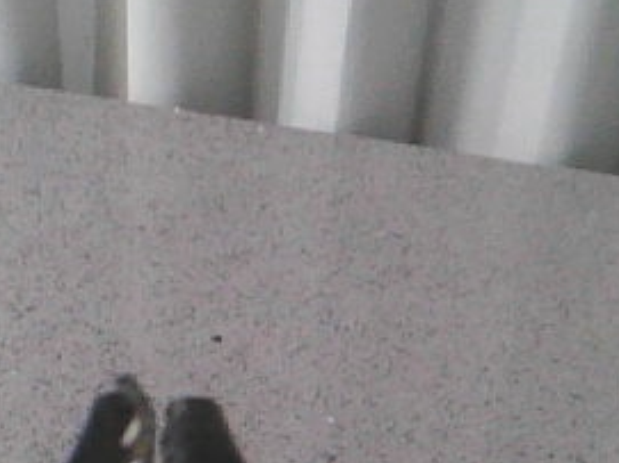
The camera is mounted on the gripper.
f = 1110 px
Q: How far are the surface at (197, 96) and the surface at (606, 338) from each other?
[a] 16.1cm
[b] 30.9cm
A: b
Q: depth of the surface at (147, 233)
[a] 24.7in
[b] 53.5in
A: a
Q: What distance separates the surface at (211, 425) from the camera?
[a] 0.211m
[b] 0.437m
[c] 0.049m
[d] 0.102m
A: d
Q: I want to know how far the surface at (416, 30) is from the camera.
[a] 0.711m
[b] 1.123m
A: a
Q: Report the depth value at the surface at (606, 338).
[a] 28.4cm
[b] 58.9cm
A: b
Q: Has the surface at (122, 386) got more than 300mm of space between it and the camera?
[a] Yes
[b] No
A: a
